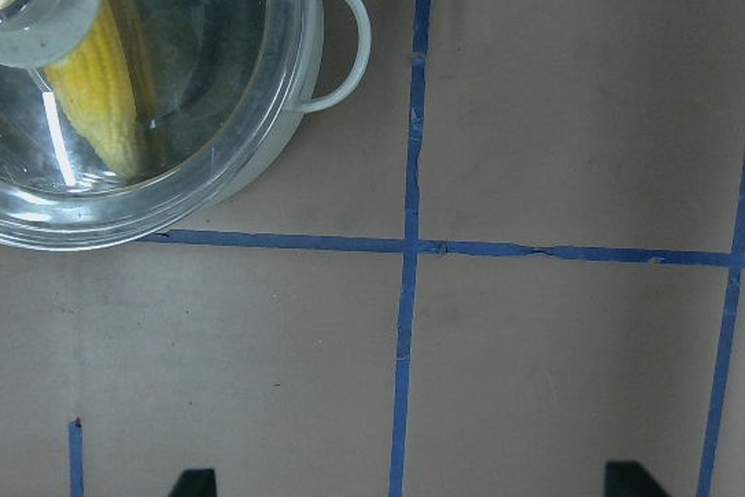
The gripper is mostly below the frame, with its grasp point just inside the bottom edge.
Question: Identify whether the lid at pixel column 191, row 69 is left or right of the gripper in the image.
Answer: left

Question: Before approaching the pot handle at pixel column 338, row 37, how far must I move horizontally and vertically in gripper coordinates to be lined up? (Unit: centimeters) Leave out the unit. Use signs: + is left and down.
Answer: (+2.7, -17.0)

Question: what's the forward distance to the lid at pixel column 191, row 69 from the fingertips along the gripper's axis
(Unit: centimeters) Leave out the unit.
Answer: 26.2

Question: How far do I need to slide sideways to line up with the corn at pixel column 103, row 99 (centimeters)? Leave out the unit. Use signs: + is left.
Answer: +15.3

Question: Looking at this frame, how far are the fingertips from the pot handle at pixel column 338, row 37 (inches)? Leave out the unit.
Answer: 13.5

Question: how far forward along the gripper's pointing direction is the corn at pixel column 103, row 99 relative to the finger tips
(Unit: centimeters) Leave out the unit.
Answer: 20.4

